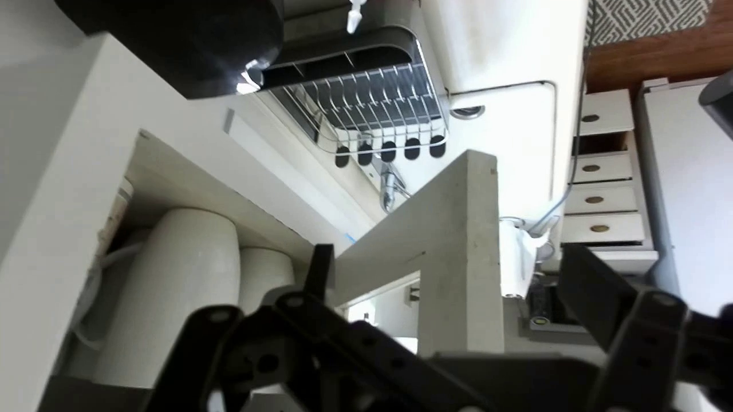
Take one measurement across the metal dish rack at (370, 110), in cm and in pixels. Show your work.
True span ~ 29.1 cm
Edges: (311, 130), (439, 107)
Span in pixels = sqrt((439 - 311)**2 + (130 - 107)**2) = 130 px
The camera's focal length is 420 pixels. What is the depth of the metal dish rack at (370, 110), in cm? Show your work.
Depth = focal length * true span / span in pixels = 420 * 29.1 / 130 = 94.0 cm
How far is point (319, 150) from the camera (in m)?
1.01
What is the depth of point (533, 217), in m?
1.40
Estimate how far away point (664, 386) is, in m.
0.08
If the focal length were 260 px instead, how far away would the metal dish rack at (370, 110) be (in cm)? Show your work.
Depth = focal length * true span / span in pixels = 260 * 29.1 / 130 = 58.2 cm
